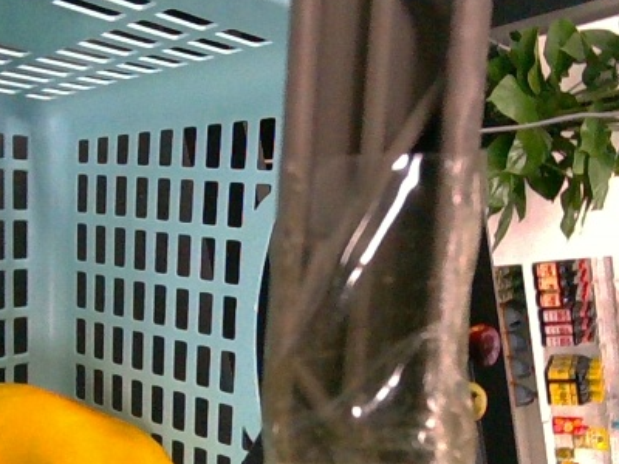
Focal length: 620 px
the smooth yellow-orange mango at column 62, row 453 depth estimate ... 286 mm
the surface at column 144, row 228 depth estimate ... 322 mm
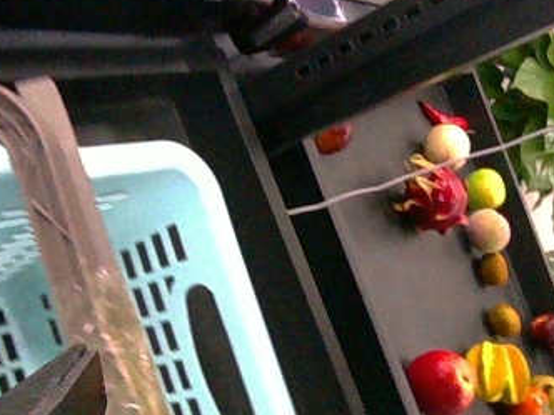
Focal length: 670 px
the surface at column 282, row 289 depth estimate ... 696 mm
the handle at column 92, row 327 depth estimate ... 190 mm
